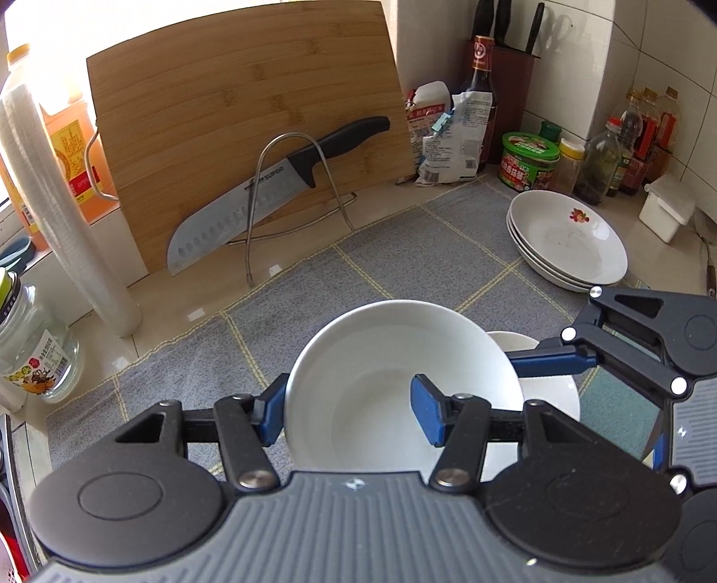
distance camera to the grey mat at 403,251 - 40 cm.
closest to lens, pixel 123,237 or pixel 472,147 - Pixel 123,237.
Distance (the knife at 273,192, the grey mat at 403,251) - 17 cm.
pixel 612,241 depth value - 37 cm.
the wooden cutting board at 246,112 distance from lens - 30 cm.
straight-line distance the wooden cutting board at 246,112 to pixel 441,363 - 31 cm.
